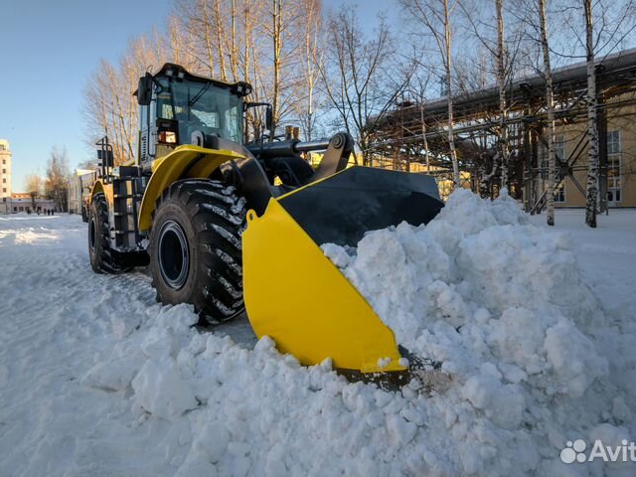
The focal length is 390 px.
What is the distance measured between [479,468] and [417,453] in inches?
9.0

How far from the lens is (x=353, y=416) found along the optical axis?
175 centimetres

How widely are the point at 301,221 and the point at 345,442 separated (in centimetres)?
121

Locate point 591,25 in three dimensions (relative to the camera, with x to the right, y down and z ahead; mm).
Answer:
(7302, -5692, 10521)

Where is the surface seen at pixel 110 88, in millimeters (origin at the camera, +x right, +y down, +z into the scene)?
(-16615, -11996, 30590)

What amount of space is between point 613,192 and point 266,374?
29.2 meters

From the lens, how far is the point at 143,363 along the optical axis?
8.01 feet

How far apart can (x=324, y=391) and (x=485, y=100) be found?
17.0 metres

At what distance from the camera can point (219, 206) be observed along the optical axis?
126 inches

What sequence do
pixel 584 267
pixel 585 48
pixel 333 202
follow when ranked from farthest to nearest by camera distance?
pixel 585 48, pixel 584 267, pixel 333 202

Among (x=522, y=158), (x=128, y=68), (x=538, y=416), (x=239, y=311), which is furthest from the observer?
(x=128, y=68)

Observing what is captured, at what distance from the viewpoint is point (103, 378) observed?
2.30m

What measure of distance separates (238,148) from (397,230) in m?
1.89

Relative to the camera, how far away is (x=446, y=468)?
4.96 ft

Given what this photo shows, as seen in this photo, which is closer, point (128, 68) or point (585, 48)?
point (585, 48)

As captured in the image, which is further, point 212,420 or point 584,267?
point 584,267

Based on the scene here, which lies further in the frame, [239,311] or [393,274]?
[239,311]

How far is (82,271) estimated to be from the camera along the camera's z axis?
22.0 ft

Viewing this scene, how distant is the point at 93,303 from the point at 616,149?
28.0 m

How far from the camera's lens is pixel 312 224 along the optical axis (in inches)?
93.4

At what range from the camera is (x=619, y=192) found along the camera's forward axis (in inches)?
946

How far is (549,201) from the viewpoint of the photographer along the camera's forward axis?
12.0m

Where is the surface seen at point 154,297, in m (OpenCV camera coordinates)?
(-1.95, 0.70, 4.57)
